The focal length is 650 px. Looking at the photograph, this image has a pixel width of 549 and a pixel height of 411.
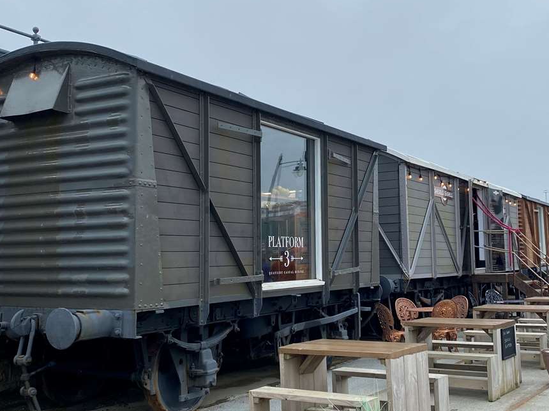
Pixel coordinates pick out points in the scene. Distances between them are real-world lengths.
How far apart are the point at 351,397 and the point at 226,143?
2996 millimetres

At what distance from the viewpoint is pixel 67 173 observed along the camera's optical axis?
5858 millimetres

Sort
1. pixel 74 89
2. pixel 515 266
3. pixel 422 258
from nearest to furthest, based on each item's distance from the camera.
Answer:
pixel 74 89 → pixel 422 258 → pixel 515 266

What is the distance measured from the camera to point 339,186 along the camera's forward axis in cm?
847

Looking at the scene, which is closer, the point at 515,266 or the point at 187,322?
the point at 187,322

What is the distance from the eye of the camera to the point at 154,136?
5.68m

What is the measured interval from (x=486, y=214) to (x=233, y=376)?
26.1 ft

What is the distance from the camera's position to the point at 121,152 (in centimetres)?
553

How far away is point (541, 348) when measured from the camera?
7.99 m

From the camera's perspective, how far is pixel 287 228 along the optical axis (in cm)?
750

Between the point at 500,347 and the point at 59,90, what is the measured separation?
4893mm

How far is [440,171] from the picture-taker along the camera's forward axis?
12384 mm

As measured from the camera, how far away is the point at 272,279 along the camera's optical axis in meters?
7.18

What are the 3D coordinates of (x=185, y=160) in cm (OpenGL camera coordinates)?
(-80, 40, -598)

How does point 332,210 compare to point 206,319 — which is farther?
point 332,210

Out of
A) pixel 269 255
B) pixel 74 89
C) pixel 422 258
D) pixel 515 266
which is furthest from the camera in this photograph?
pixel 515 266

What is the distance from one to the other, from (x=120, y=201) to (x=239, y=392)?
3.00 meters

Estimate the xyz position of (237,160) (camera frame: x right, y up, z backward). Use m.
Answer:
(-0.37, 0.45, -6.63)

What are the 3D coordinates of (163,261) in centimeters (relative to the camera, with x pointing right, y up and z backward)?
(-94, -48, -567)

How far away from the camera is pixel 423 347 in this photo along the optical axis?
16.9 feet

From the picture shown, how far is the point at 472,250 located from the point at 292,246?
711cm

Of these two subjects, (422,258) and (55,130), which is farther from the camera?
(422,258)

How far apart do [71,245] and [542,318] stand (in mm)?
7521
